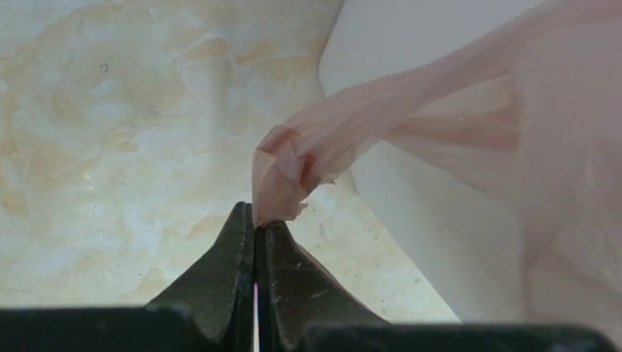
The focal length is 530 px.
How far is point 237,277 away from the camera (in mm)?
96

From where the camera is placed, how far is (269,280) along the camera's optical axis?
97mm

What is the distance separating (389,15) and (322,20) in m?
0.035

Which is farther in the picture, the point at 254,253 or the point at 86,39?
the point at 86,39

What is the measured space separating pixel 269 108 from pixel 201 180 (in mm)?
38

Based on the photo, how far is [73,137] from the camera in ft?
0.574

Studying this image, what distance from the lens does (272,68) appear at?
0.194 meters

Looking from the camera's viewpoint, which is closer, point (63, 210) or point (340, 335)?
point (340, 335)

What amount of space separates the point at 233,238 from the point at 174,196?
0.279 ft

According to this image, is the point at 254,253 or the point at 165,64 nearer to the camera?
the point at 254,253

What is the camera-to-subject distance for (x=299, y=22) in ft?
0.628

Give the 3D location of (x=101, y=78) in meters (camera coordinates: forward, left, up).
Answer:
(0.171, 0.071, 0.033)

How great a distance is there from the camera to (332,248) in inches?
9.38

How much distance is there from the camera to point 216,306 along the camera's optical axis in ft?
0.274

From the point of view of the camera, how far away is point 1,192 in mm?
172

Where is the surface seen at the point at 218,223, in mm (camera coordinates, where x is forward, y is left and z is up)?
(211, 38, -19)

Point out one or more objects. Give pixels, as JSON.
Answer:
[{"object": "bag", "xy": [284, 163]}]

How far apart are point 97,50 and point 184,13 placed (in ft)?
0.103
